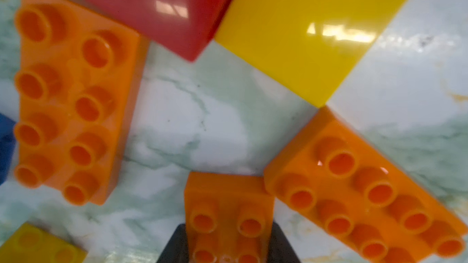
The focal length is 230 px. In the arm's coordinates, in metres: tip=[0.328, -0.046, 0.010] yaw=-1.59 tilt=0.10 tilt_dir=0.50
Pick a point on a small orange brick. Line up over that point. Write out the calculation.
Small orange brick: at (227, 250)
Where the gripper would land: (223, 235)
Offset right in the picture ~ 0.002 m
Offset up in the picture ~ 0.004 m
Picture right, in the arm's axes = (cos(yaw), sin(yaw)) = (cos(-1.59), sin(-1.59)) = (-0.019, -1.000)
Picture up, in the arm's axes = (-sin(yaw), cos(yaw)) = (1.000, -0.019)
Move = offset right * picture right + offset up * picture up = 0.002 * (-0.019, -1.000) + 0.004 * (1.000, -0.019) = (0.004, -0.002) m
New position = tip + move = (0.328, -0.046) + (0.004, -0.002) = (0.332, -0.048) m
Length of the move = sqrt(0.004**2 + (-0.002)**2) = 0.004 m
Lined up before the move (within 0.02 m)? 0.004 < 0.02, so yes
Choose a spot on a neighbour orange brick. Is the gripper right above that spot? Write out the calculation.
Neighbour orange brick: at (362, 197)
Where the gripper would land: (223, 235)
Offset right in the picture ~ 0.044 m
Offset up in the picture ~ 0.030 m
Picture right, in the arm's axes = (cos(yaw), sin(yaw)) = (cos(-1.59), sin(-1.59)) = (-0.019, -1.000)
Picture up, in the arm's axes = (-sin(yaw), cos(yaw)) = (1.000, -0.019)
Move = offset right * picture right + offset up * picture up = 0.044 * (-0.019, -1.000) + 0.030 * (1.000, -0.019) = (0.029, -0.045) m
New position = tip + move = (0.328, -0.046) + (0.029, -0.045) = (0.357, -0.091) m
Length of the move = sqrt(0.029**2 + (-0.045)**2) = 0.054 m
Lined up (within 0.02 m)? 0.054 >= 0.02, so no
